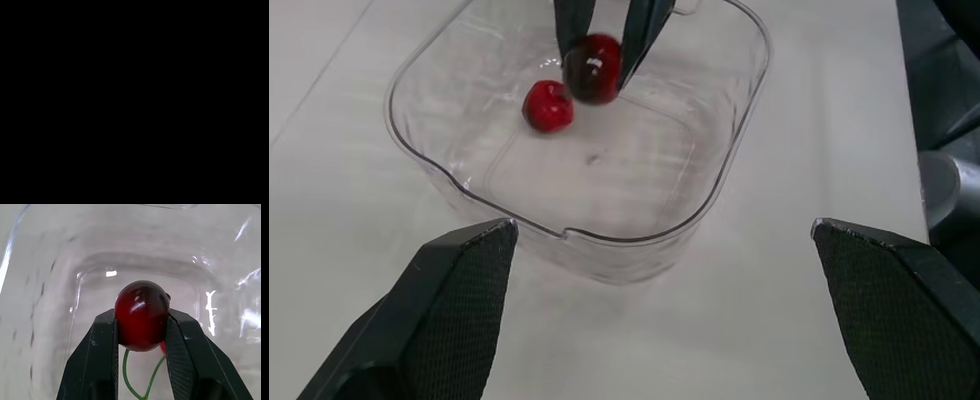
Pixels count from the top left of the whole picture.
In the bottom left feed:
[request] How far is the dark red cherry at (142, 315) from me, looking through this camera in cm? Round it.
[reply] 8
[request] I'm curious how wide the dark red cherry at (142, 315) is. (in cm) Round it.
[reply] 2
